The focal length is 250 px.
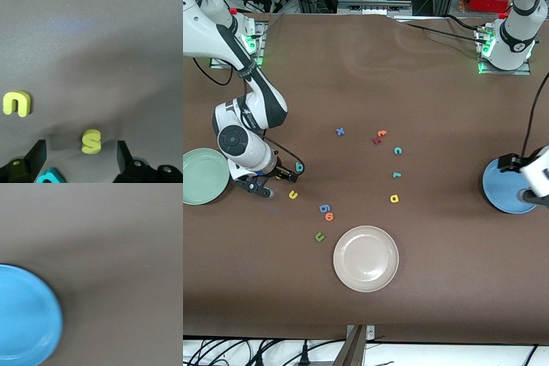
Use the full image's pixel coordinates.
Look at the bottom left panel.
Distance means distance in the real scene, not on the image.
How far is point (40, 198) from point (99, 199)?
0.090 meters

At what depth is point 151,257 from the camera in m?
0.433

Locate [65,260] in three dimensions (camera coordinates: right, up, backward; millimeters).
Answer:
(-43, 22, -414)

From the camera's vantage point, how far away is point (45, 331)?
42.8 cm

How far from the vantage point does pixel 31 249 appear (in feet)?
1.320

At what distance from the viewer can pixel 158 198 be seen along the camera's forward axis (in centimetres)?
41.1

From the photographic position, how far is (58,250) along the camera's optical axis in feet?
1.341

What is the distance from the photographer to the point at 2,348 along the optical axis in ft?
1.408

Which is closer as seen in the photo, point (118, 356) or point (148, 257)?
point (148, 257)

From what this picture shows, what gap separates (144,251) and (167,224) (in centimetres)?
5.7

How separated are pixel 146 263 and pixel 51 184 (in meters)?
0.198

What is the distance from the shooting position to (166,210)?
418 mm

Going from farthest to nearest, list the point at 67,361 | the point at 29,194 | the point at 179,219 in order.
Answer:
the point at 67,361 > the point at 179,219 > the point at 29,194

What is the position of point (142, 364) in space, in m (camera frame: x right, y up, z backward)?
(0.098, -0.175, -0.483)

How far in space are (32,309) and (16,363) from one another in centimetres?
10.6

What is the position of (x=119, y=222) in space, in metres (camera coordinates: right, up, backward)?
(0.044, 0.082, -0.412)

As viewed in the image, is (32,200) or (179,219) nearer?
(32,200)

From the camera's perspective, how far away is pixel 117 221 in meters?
0.411

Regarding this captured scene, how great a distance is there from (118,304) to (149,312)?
59 mm

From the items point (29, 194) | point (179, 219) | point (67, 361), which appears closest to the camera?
point (29, 194)

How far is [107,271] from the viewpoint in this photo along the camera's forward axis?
1.406 ft

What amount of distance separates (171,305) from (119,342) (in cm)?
11.6

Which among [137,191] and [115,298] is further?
[115,298]
